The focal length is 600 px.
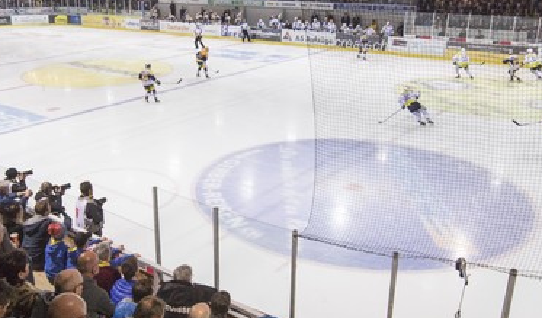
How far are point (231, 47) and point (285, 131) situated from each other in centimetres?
1735

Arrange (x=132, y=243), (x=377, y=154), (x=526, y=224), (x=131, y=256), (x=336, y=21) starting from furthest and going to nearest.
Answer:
(x=336, y=21)
(x=377, y=154)
(x=526, y=224)
(x=132, y=243)
(x=131, y=256)

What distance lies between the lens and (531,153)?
14223 mm

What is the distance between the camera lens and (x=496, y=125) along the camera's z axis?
16.5 meters

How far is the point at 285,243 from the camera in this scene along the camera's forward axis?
899cm

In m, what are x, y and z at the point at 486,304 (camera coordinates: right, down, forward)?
(2.60, 1.80, 7.86)

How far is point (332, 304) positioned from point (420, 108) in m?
9.03

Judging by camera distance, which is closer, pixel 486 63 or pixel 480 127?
pixel 480 127

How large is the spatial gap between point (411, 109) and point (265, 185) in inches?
222

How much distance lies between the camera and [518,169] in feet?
42.9

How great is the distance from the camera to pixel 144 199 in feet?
34.7

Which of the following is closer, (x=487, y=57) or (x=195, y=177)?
(x=195, y=177)

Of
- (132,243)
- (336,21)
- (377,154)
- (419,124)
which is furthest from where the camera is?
(336,21)

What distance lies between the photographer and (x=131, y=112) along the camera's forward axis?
55.5 ft

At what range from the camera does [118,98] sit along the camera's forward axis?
1875 cm

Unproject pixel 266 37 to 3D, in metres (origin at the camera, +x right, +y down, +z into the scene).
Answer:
(-0.39, -6.78, 33.80)

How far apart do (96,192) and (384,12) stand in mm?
23152

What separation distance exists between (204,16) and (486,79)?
794 inches

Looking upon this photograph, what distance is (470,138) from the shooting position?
49.6 ft

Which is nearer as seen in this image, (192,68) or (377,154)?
(377,154)

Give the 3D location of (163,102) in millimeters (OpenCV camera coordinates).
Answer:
(-3349, -1737, 18211)

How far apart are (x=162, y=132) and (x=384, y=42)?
1623cm

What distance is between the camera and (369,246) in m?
9.26
